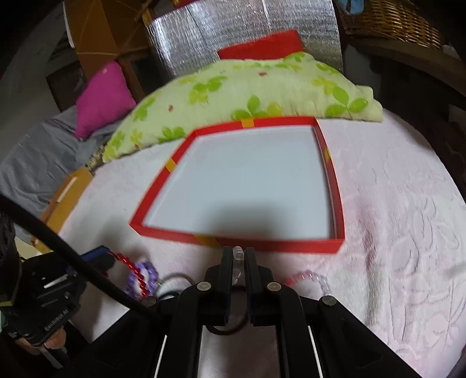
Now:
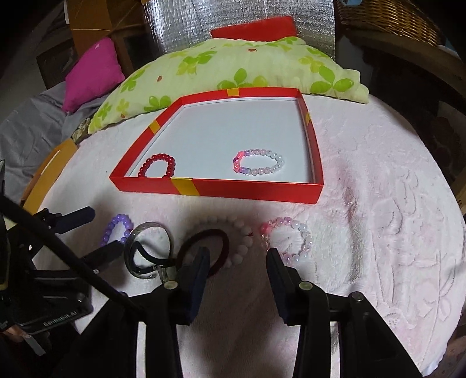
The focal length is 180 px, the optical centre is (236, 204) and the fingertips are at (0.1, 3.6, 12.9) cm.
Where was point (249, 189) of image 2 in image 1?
[271, 245]
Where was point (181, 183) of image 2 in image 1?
[203, 236]
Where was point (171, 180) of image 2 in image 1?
[193, 234]
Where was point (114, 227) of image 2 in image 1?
[138, 274]
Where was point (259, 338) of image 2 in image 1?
out of view
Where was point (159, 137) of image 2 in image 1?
[175, 176]
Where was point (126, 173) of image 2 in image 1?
[146, 218]
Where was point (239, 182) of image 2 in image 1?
[261, 240]
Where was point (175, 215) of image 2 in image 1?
[199, 266]
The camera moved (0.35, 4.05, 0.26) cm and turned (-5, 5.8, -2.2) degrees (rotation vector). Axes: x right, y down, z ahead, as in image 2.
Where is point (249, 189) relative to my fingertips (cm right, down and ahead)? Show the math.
In image 1: (271, 245)
Lens distortion: small
With the camera's turn undone = (271, 245) rotated by (5, -5.8, 2.2) degrees = (251, 229)
Parallax in y = 229 - 189 = 40 px
Pixels from centre = 229 - 204 = 25 px
Depth = (focal length * move down - pixels from centre * move ahead) / parallax = (180 * 4.05 - 25 * 0.26) / 40 = (729 - 6.5) / 40 = 722.5 / 40 = 18.1 cm
Right of the camera = (x - centre x) * depth / focal length = (249 - 236) * 18.1 / 180 = 1.3 cm
Down from the camera = (y - centre y) * depth / focal length = (189 - 204) * 18.1 / 180 = -1.5 cm
From the fingertips = (right, down, depth) - fingertips = (1.3, -1.5, 18.1) - (0.1, 3.6, 12.9) = (1.2, -5.1, 5.2) cm
Between the fingers? no
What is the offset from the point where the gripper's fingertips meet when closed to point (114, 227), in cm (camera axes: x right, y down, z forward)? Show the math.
In image 1: (138, 274)
Lens distortion: too large to triangulate
Depth: about 19.4 cm
Right of the camera: about -15.9 cm
Down from the camera: about 3.0 cm
From the fingertips = (right, down, depth) - fingertips = (-15.9, 3.0, 19.4) - (0.1, 3.6, 12.9) = (-16.0, -0.6, 6.5) cm
Between the fingers? no
